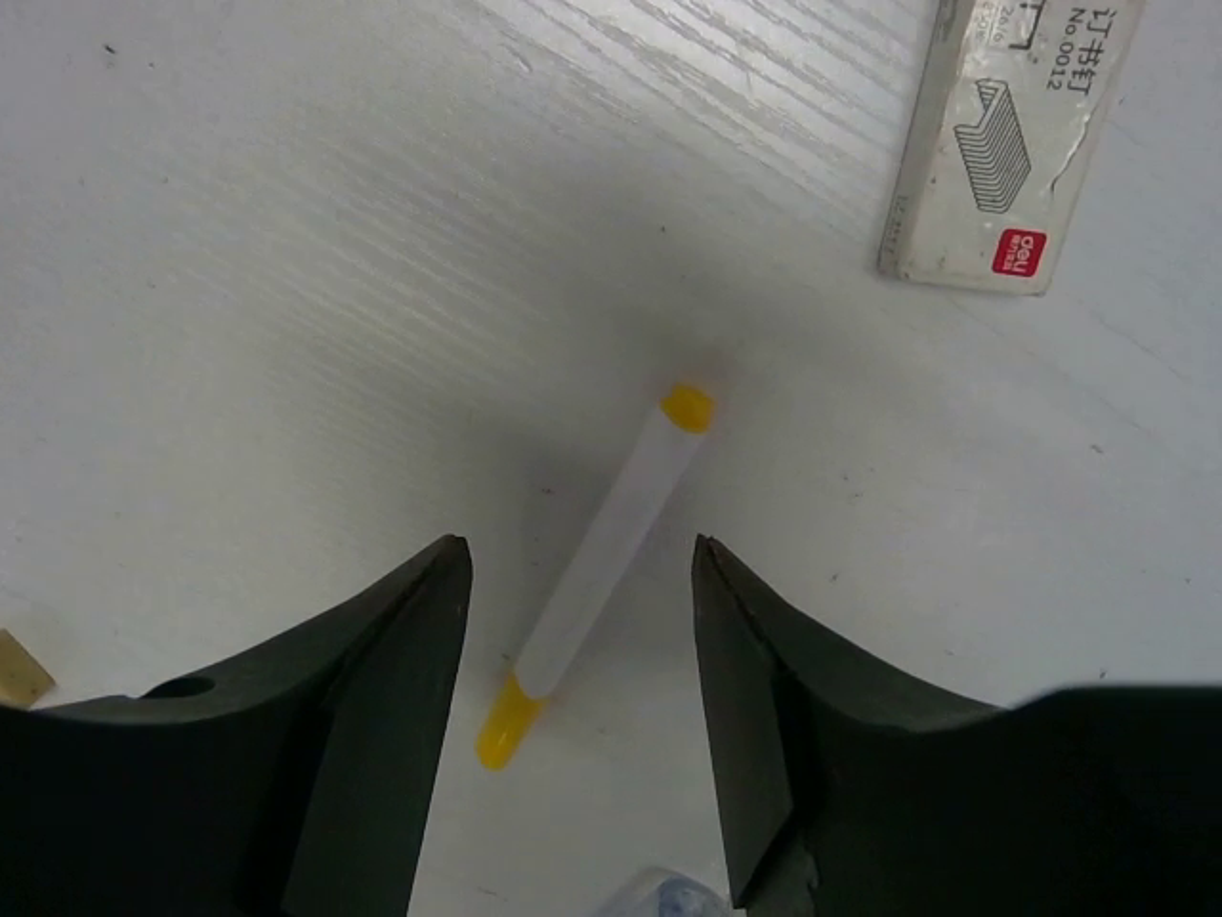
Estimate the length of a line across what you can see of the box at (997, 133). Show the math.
Actual size ≈ 3.2 cm
Edge pixels: (915, 113), (1090, 156)
Size in the image = √((1090 - 915)² + (156 - 113)²) = 180 px
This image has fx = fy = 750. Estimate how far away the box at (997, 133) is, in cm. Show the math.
Depth = focal length × actual size / size in the image = 750 × 3.2 / 180 = 13.3 cm
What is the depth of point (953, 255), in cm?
14.6
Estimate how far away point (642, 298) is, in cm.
16.6
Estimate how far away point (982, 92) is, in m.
0.134
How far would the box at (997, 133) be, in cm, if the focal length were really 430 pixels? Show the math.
Depth = focal length × actual size / size in the image = 430 × 3.2 / 180 = 7.6 cm
